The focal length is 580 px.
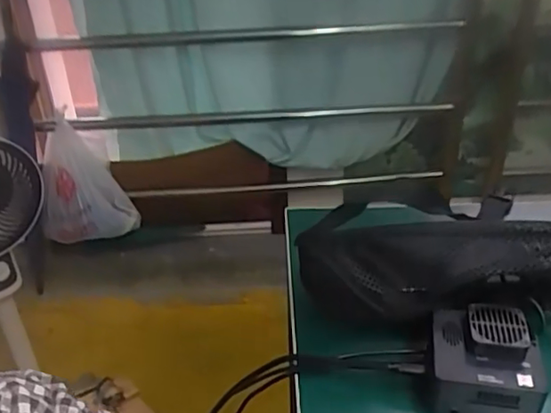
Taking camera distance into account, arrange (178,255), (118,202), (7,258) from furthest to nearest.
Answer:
(178,255)
(118,202)
(7,258)

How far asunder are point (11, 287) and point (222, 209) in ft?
2.280

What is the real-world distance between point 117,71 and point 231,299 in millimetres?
738

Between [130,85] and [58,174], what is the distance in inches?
11.77

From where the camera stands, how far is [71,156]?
1.541 m

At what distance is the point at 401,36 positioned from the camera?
1228 mm

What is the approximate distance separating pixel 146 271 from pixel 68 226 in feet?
1.036

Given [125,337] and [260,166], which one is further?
[125,337]

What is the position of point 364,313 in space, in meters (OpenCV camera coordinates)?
(0.076, 0.092, 0.501)

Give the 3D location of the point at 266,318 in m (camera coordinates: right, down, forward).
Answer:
(-0.027, 0.339, 1.771)

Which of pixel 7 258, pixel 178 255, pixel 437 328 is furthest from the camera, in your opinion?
pixel 178 255

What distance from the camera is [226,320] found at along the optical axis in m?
1.788

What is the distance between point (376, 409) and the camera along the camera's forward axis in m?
0.454

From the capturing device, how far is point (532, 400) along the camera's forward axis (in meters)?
0.407

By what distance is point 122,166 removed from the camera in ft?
5.236

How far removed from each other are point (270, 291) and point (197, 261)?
236 mm

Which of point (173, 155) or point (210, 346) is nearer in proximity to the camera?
point (173, 155)

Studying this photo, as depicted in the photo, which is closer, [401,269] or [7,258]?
[401,269]

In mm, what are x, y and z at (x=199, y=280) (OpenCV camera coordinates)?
(-228, 224, 1763)

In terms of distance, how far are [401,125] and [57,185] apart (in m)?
0.912

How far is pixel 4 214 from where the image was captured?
1046 millimetres

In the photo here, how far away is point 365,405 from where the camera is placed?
45.7cm

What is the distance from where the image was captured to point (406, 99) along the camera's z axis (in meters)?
1.443
